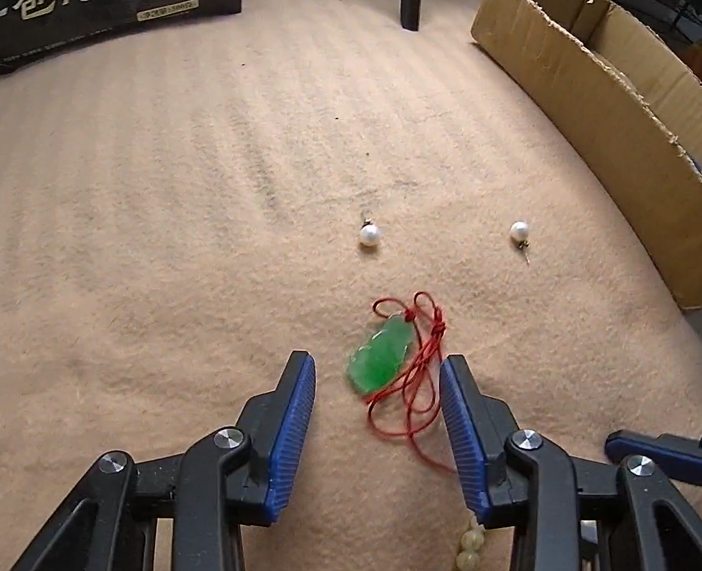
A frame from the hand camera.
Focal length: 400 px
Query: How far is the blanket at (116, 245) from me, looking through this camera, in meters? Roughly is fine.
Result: 0.14 meters
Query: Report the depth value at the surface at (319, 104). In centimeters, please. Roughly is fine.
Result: 19 centimeters
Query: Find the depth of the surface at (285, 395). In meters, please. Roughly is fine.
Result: 0.10 meters
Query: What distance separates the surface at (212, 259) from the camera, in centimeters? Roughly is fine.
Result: 15 centimeters
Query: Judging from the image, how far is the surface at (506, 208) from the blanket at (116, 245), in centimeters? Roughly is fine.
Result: 18 centimeters
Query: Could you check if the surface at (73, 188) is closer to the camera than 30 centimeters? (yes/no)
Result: yes
